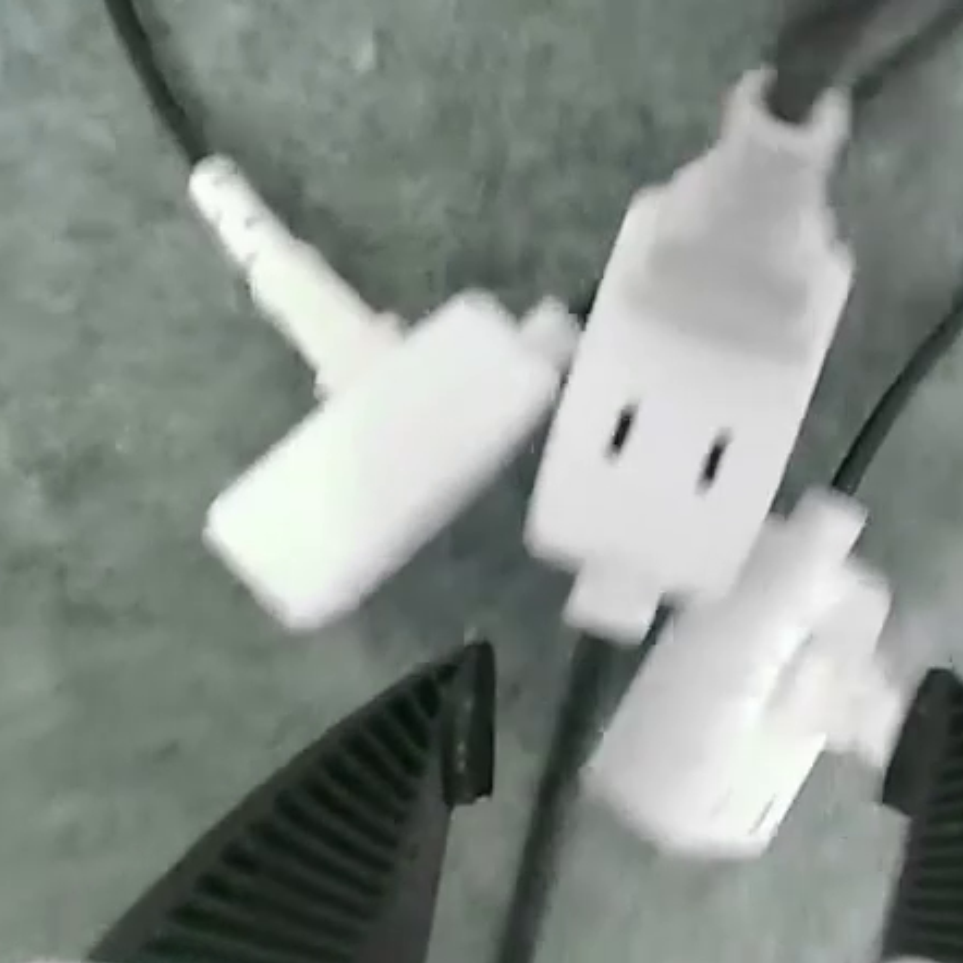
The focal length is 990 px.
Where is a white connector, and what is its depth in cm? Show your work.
Position in the image: (726, 282)
Edge pixels: (592, 320), (809, 398)
Size in the image = sqrt((809 - 592)^2 + (398 - 320)^2) = 231 px
Actual size ≈ 2.8 cm
Distance from the camera = focal length * actual size / size in the image = 990 * 2.8 / 231 = 12.0 cm
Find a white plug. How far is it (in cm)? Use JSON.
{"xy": [765, 676], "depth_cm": 14.1}
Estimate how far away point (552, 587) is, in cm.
16.8
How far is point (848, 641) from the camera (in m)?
0.143
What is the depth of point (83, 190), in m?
0.151
